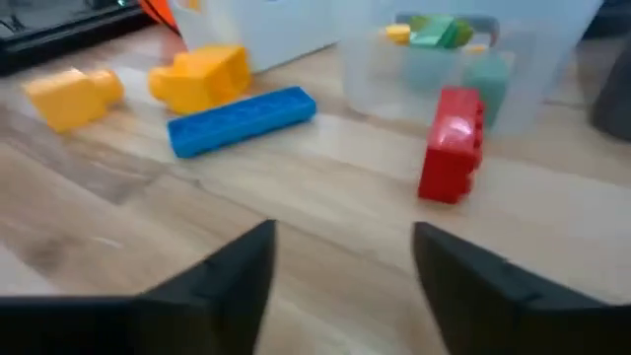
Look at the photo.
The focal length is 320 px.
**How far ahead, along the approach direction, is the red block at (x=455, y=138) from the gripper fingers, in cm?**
5.1 centimeters.

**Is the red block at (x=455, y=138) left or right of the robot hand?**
Right.

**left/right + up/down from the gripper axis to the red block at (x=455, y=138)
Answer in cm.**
Right 5.4 centimeters / up 2.1 centimeters.

